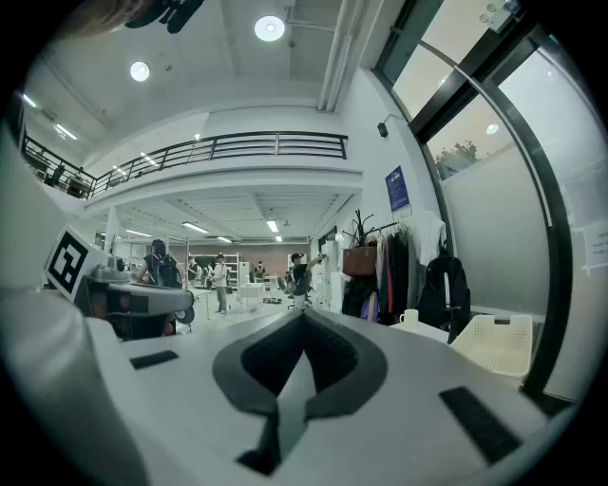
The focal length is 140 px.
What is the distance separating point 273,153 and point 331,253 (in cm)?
210.4

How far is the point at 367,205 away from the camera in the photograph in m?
2.058

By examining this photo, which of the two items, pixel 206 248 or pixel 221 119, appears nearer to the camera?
pixel 221 119

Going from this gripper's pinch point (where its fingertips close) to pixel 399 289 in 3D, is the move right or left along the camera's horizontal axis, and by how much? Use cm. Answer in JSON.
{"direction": "right", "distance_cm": 78.8}

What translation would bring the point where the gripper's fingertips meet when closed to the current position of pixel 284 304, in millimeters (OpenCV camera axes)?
(-599, 1998, 4257)

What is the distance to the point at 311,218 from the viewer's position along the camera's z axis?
4356 mm

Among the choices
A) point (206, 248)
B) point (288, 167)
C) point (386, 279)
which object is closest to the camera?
point (386, 279)

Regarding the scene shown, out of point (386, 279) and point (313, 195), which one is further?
point (313, 195)

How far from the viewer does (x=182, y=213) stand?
2938mm

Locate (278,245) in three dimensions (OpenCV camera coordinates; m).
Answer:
(-0.870, 0.168, 5.017)

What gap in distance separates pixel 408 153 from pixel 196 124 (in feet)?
13.828

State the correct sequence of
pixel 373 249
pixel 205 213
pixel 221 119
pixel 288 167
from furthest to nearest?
pixel 205 213, pixel 221 119, pixel 288 167, pixel 373 249

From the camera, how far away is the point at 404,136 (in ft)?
3.877

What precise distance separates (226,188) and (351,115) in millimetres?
2668

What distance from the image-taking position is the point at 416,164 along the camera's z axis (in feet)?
3.682

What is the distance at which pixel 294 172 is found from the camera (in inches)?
81.57

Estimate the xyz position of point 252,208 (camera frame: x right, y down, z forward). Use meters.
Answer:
(-1.252, -0.792, 3.352)

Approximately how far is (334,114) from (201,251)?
233.74 inches

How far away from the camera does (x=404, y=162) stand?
120.7 cm

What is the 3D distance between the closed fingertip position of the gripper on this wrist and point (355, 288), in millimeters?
1322

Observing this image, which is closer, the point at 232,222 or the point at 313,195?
the point at 313,195

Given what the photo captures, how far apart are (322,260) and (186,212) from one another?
3477 millimetres

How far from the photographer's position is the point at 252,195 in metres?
2.539

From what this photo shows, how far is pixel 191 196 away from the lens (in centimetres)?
209.3

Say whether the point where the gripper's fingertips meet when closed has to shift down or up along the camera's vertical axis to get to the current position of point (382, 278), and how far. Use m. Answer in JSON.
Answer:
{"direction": "down", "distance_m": 0.282}

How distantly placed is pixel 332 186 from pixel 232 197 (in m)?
2.087

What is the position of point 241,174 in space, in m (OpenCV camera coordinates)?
(-0.943, -1.020, 1.981)
